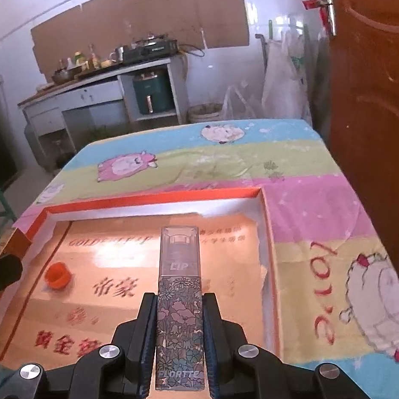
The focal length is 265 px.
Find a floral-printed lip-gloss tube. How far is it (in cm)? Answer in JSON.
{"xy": [180, 306], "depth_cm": 10.9}
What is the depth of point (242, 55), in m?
1.570
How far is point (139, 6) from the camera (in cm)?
141.4
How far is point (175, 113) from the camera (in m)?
1.590
